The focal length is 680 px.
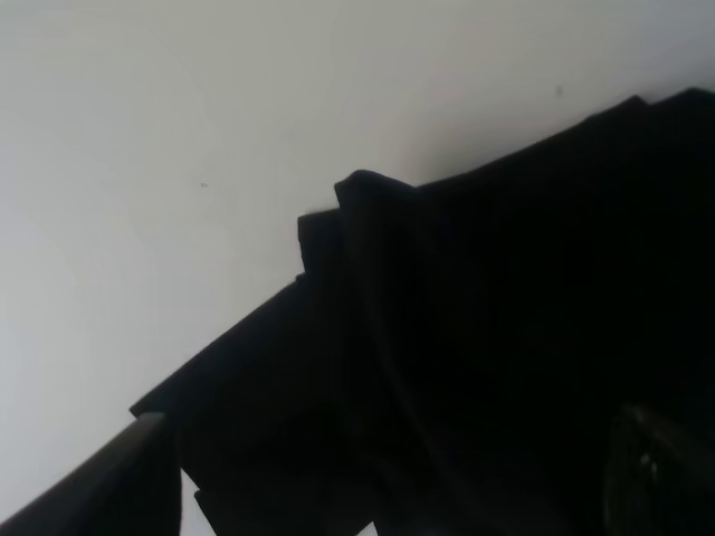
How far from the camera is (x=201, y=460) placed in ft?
0.868

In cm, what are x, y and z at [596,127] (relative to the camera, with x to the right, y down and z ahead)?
(8.9, -5.5, 26.2)

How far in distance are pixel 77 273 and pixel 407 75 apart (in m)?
0.151

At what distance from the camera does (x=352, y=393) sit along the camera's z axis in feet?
0.859

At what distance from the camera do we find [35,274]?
265mm

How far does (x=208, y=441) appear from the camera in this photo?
26.4 cm

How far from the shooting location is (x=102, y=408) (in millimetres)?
277

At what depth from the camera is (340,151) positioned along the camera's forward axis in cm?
27.0

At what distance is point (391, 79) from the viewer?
0.268 meters

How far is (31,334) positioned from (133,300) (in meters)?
0.041

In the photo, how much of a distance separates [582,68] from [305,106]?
11.3cm

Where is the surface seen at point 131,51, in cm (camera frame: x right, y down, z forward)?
(-8.7, -8.3, 25.6)

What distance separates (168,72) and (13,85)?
5.6cm

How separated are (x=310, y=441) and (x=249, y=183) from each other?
0.105 m

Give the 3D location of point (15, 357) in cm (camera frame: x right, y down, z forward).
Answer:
(-13.7, 3.4, 26.9)

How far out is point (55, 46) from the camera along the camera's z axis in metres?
0.253

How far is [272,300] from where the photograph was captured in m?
0.272
